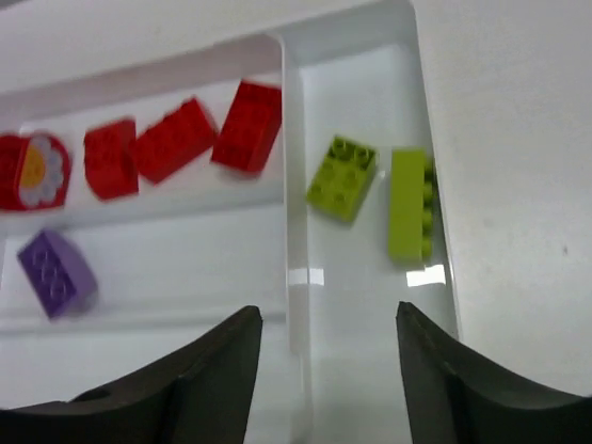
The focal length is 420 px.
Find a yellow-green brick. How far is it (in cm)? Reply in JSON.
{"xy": [411, 213], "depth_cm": 23.8}
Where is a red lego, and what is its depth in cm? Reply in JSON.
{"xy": [250, 130], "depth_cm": 28.0}
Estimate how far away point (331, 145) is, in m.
0.267
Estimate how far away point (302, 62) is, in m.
0.300
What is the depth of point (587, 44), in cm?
26.7
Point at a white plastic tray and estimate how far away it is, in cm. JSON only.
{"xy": [209, 242], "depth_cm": 29.7}
